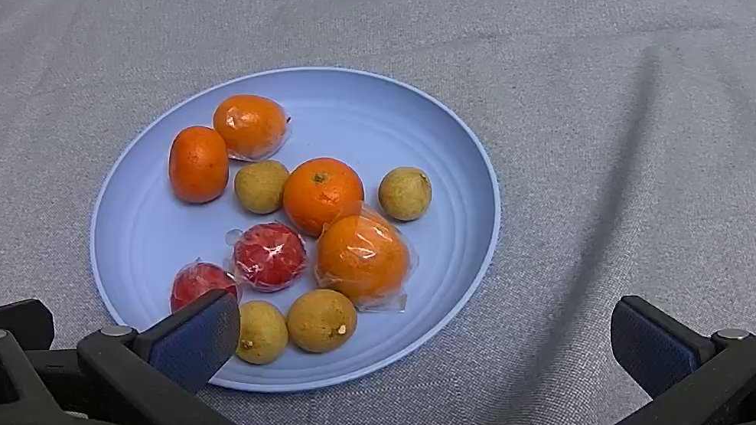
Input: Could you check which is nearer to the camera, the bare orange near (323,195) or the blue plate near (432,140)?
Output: the bare orange
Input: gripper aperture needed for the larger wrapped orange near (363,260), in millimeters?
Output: 40 millimeters
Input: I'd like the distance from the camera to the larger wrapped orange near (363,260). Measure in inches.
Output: 9.0 inches
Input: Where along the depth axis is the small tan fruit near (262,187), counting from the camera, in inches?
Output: 10.7 inches
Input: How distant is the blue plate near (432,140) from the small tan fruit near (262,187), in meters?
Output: 0.095 meters
